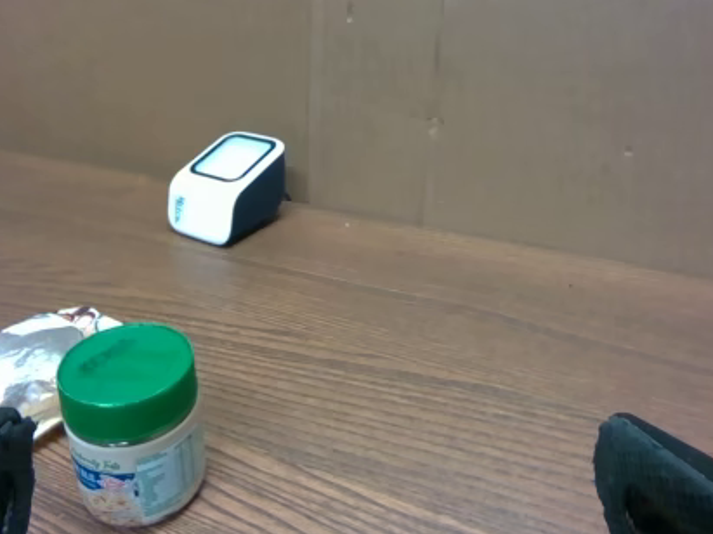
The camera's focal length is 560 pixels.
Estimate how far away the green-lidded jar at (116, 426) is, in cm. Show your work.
Real size ~ 6.2 cm
Edge pixels: (68, 434), (200, 414)
Size in the image = sqrt((200 - 68)**2 + (434 - 414)**2) = 134 px
Depth = focal length * real size / size in the image = 560 * 6.2 / 134 = 25.9 cm
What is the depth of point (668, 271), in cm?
55.5
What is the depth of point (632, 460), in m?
0.08
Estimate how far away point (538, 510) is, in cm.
30.2
